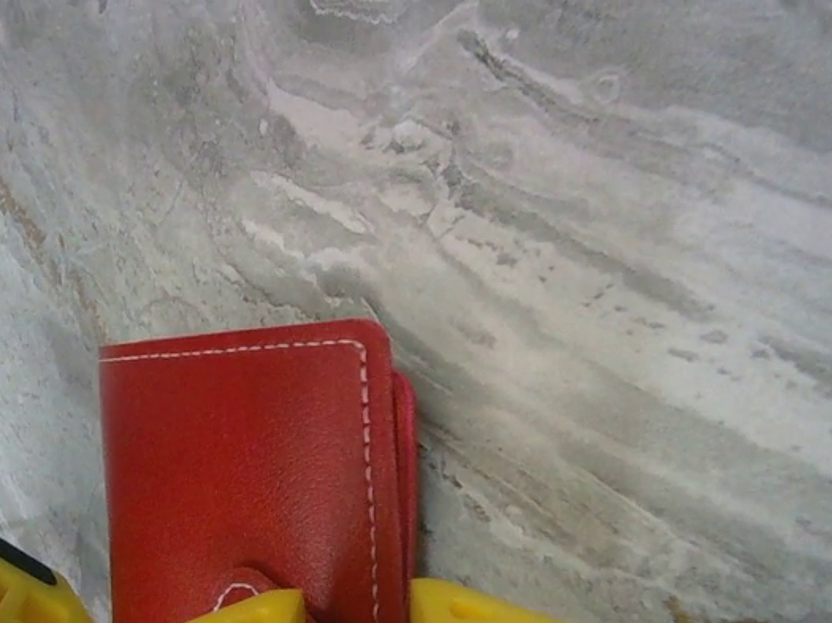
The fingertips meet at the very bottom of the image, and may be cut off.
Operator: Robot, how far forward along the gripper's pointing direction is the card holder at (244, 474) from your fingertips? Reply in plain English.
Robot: Looking down the gripper's axis, the fingertips are behind the card holder at (244, 474) by 22 millimeters.
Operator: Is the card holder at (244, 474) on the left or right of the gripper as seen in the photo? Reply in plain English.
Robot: The card holder at (244, 474) is positioned to the gripper's left.
